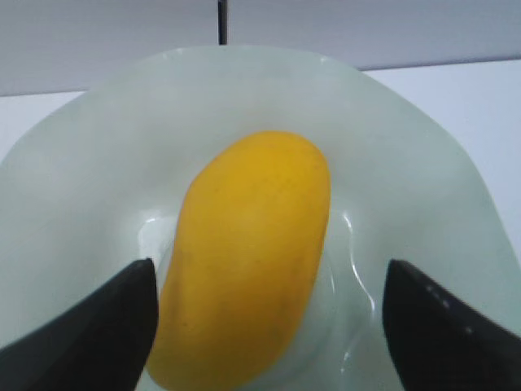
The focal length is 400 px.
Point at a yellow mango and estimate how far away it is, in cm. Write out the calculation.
Position in the image: (253, 245)
Opposite edges: (174, 248), (314, 281)
Apparent size = sqrt((314 - 174)^2 + (281 - 248)^2) = 144 px
Real size ≈ 6.0 cm
Depth = focal length * real size / apparent size = 400 * 6.0 / 144 = 16.7 cm
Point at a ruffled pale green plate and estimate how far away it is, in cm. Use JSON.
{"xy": [407, 163], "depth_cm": 17.9}
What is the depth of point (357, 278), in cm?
19.8
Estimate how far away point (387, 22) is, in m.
0.217
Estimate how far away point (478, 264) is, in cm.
16.2
